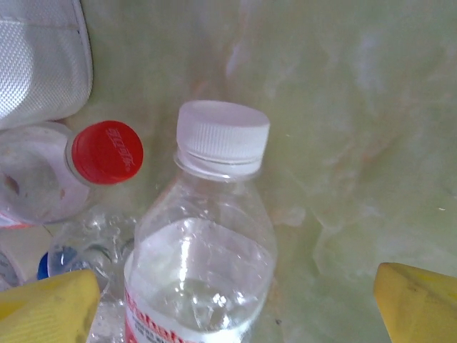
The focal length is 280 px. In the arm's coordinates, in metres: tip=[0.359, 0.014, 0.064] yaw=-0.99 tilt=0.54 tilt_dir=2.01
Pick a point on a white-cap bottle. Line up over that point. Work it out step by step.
White-cap bottle: pixel (203, 243)
Going straight down, the gripper lands at: (248, 265)
Error right in the picture: about -0.015 m
Error up in the picture: about 0.008 m
Picture right, in the arm's axes = (cos(yaw), sin(yaw)) = (cos(-0.99), sin(-0.99)) = (0.549, -0.836)
Picture up, in the arm's axes = (-sin(yaw), cos(yaw)) = (0.836, 0.549)
Move = error right * picture right + error up * picture up = -0.015 * (0.549, -0.836) + 0.008 * (0.836, 0.549) = (-0.002, 0.017) m
Target = tip + move = (0.359, 0.014) + (-0.002, 0.017) = (0.357, 0.031) m
Distance to move = sqrt((-0.002)^2 + 0.017^2) = 0.017 m
Lined up before the move (within 0.02 m)? 0.017 < 0.02, so yes
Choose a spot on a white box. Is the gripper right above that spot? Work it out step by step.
White box: pixel (36, 57)
Going straight down, the gripper lands at: (248, 265)
Error right in the picture: about -0.123 m
Error up in the picture: about 0.075 m
Picture right, in the arm's axes = (cos(yaw), sin(yaw)) = (cos(-0.99), sin(-0.99)) = (0.549, -0.836)
Picture up, in the arm's axes = (-sin(yaw), cos(yaw)) = (0.836, 0.549)
Move = error right * picture right + error up * picture up = -0.123 * (0.549, -0.836) + 0.075 * (0.836, 0.549) = (-0.005, 0.144) m
Target = tip + move = (0.359, 0.014) + (-0.005, 0.144) = (0.354, 0.158) m
Distance to move = sqrt((-0.005)^2 + 0.144^2) = 0.144 m
Lined up (within 0.02 m)? 0.144 >= 0.02, so no
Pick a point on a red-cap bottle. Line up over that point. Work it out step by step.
Red-cap bottle: pixel (43, 186)
Going straight down, the gripper lands at: (248, 265)
Error right in the picture: about -0.130 m
Error up in the picture: about 0.006 m
Picture right, in the arm's axes = (cos(yaw), sin(yaw)) = (cos(-0.99), sin(-0.99)) = (0.549, -0.836)
Picture up, in the arm's axes = (-sin(yaw), cos(yaw)) = (0.836, 0.549)
Move = error right * picture right + error up * picture up = -0.130 * (0.549, -0.836) + 0.006 * (0.836, 0.549) = (-0.066, 0.112) m
Target = tip + move = (0.359, 0.014) + (-0.066, 0.112) = (0.293, 0.126) m
Distance to move = sqrt((-0.066)^2 + 0.112^2) = 0.130 m
Lined up before the move (within 0.02 m)? 0.130 >= 0.02, so no
